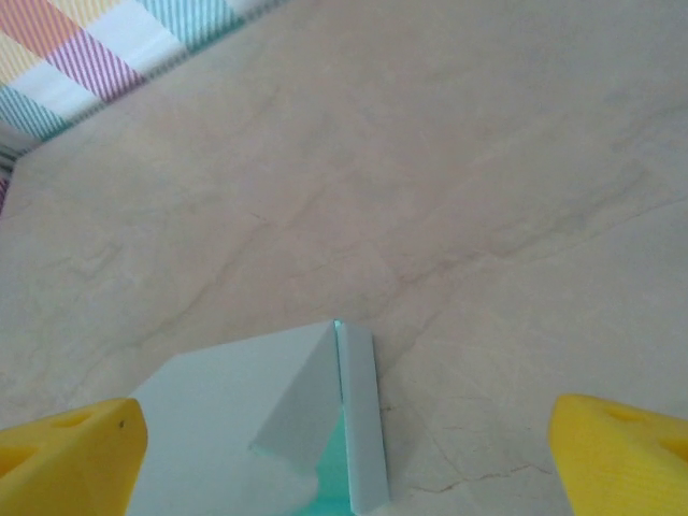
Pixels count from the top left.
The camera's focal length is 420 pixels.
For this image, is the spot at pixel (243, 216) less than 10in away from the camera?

Nope.

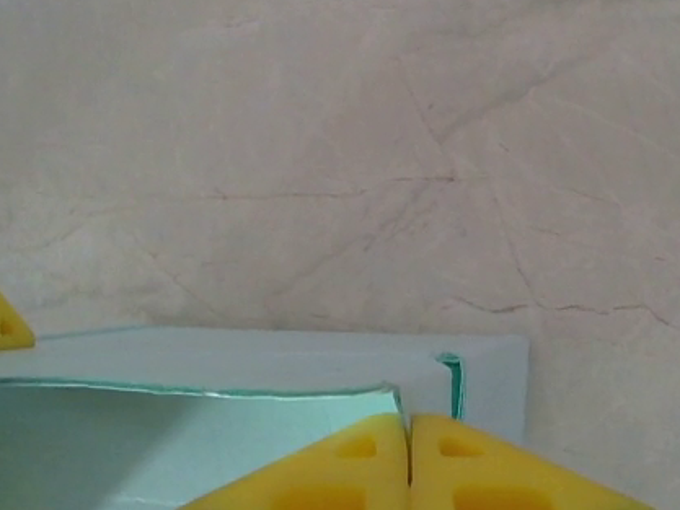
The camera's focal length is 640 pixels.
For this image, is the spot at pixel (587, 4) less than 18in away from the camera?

Yep.

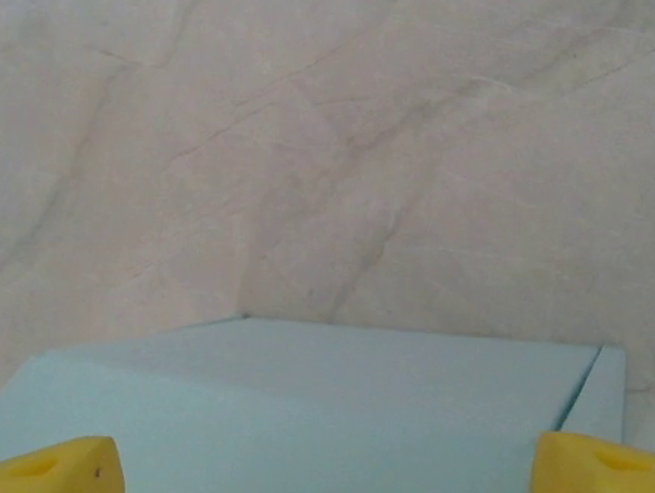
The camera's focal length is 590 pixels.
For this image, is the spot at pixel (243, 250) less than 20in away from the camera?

Yep.

